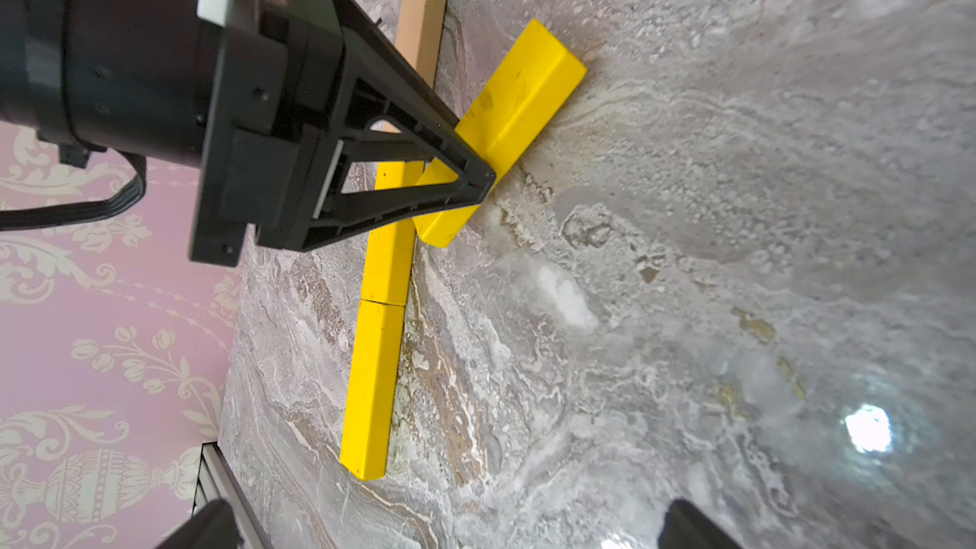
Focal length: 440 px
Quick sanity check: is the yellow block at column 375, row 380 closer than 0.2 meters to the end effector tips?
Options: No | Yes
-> Yes
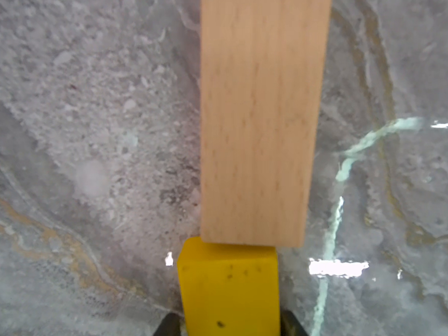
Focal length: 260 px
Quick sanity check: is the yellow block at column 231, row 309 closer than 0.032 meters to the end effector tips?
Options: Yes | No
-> Yes
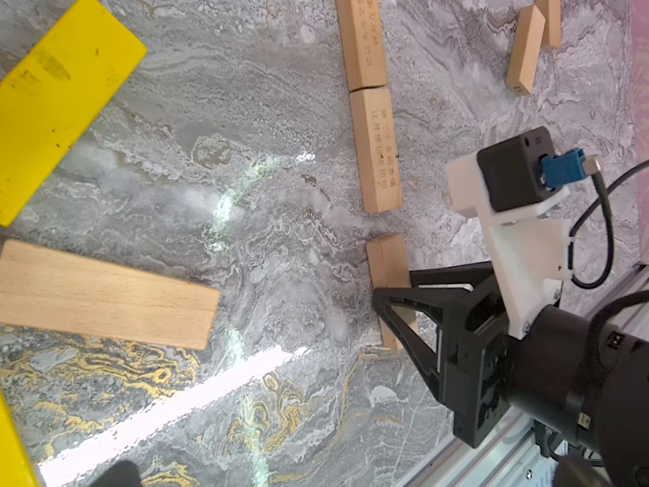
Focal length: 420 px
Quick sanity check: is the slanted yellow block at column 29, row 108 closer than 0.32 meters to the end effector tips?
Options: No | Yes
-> Yes
